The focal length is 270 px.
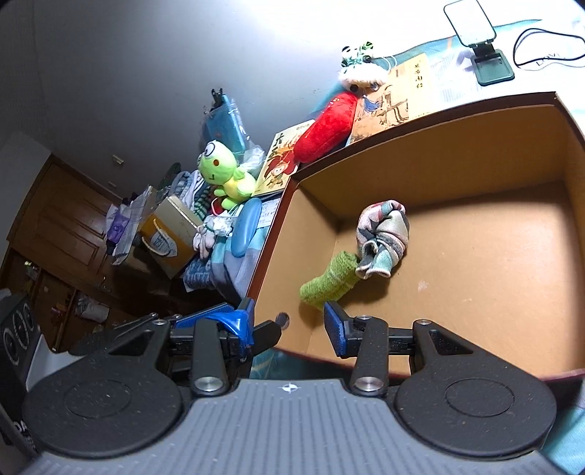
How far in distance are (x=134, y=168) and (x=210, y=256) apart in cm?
108.3

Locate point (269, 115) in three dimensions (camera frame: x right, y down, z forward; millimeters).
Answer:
(-67, -365, 749)

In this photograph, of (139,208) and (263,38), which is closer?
(263,38)

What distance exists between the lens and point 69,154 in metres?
1.525

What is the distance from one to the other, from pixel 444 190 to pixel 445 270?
0.091 m

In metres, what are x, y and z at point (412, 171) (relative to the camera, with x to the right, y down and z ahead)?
(0.130, -0.072, 0.268)

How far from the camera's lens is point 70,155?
1549mm

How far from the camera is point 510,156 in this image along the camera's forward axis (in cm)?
19.0

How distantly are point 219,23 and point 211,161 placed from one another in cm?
36.6

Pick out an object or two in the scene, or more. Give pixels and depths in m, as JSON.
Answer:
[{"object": "green frog plush", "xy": [225, 172], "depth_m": 0.662}, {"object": "panda plush", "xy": [357, 73], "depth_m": 0.468}, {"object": "brown cardboard box", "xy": [278, 227], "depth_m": 0.314}, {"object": "red plush", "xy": [324, 124], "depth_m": 0.492}, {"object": "patterned rolled sock", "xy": [382, 234], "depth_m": 0.277}, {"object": "green sock", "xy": [331, 280], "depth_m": 0.283}]

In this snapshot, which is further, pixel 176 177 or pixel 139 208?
pixel 139 208

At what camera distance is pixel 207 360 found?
0.066 metres

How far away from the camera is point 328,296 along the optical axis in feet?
0.953

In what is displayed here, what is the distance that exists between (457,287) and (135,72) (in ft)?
3.439

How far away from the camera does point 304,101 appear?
0.665m

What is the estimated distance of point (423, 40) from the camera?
399mm

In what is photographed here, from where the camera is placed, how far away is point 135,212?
40.45 inches

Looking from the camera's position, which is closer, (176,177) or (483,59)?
(483,59)
